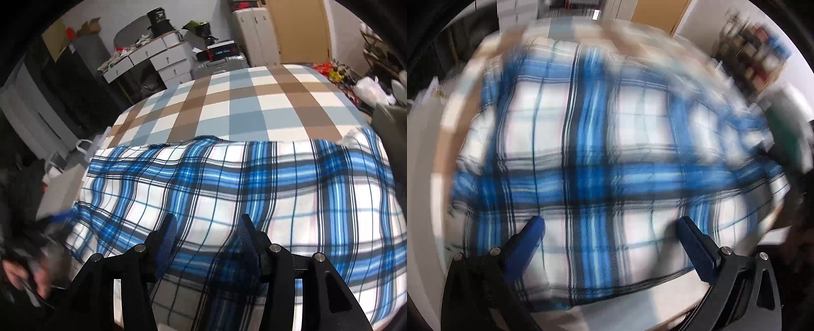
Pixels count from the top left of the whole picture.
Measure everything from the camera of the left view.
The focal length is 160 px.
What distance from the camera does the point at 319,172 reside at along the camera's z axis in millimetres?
137

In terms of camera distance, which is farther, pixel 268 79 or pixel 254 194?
pixel 268 79

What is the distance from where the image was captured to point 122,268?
59 mm

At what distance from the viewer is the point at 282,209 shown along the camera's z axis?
13.9 centimetres

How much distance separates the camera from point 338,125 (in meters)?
0.187

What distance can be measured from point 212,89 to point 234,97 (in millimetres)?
98

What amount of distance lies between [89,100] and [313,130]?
2067mm

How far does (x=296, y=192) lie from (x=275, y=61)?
134.5cm

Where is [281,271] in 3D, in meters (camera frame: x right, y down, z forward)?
(0.033, 0.043, 0.058)

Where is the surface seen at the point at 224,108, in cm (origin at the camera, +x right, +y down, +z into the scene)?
(3.0, -13.8, 30.2)

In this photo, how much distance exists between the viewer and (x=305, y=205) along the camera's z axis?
5.11 inches

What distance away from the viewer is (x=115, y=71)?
1.082 meters

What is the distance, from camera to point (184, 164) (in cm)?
20.1

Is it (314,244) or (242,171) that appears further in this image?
(242,171)

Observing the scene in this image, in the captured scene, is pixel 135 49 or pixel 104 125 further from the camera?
pixel 104 125

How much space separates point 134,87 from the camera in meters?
1.365

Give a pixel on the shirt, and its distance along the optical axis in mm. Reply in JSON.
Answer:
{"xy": [242, 193], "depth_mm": 166}

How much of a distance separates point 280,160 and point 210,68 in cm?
111.6

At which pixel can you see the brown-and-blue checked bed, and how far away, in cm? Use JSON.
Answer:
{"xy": [244, 107], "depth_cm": 28.4}
